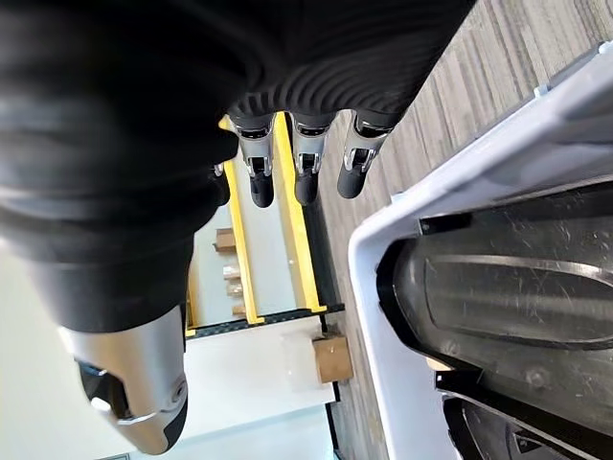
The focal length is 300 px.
How far is the surface at 467,103 from me, looking through this camera?
Answer: 78.5 cm
camera to the surface at 550,46 distance pls
Answer: 58.3 cm
In three-dimensional space, how far apart are the surface at 561,318 and the surface at 585,290?
Answer: 2.8 cm
